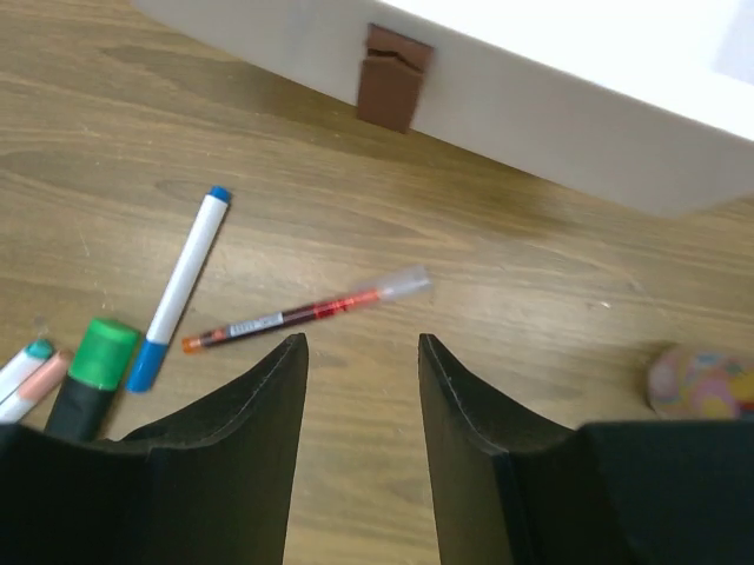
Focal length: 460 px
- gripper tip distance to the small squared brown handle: 3.3 in
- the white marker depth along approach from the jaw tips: 3.3 in
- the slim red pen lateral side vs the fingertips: left
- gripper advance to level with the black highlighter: 1.6 in
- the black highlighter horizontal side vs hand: left
